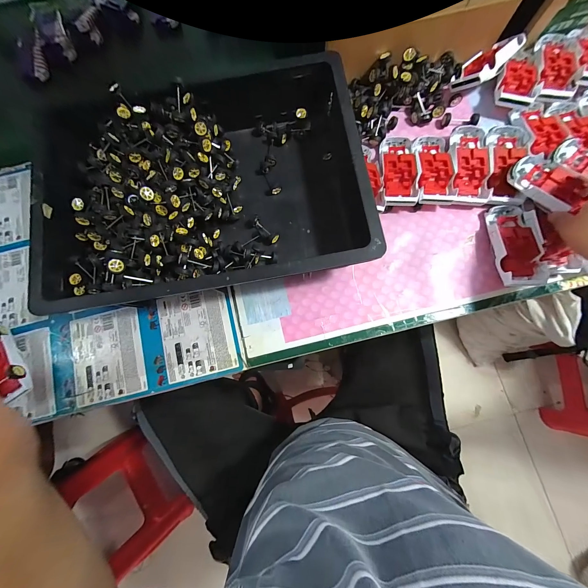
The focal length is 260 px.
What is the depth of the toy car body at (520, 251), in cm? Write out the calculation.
Endpoints: (507, 205), (527, 285)
Actual size: about 12.3 cm
Size in the image = sqrt((527 - 507)^2 + (285 - 205)^2) = 82 px
Distance from the camera = focal length * actual size / size in the image = 260 * 12.3 / 82 = 39.0 cm
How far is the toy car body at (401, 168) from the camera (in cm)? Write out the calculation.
Endpoints: (395, 137), (402, 206)
Actual size: about 11.0 cm
Size in the image = sqrt((402 - 395)^2 + (206 - 137)^2) = 69 px
Distance from the camera = focal length * actual size / size in the image = 260 * 11.0 / 69 = 41.4 cm
